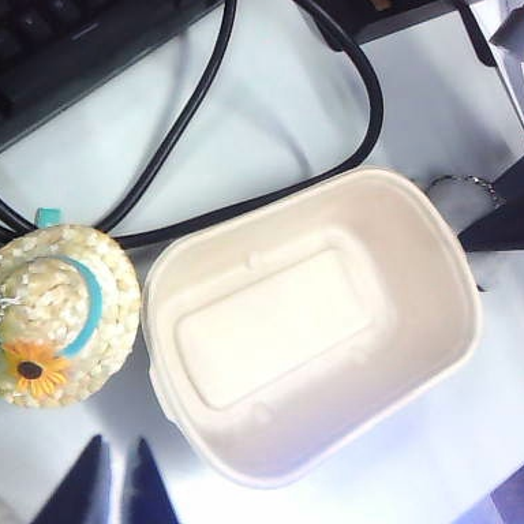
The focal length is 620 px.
Q: lateral offset of the straw hat from the end effector's fingertips.
Left: 0.038 meters

How far should the end effector advance along its axis to be level with the straw hat?
Approximately 0.123 meters

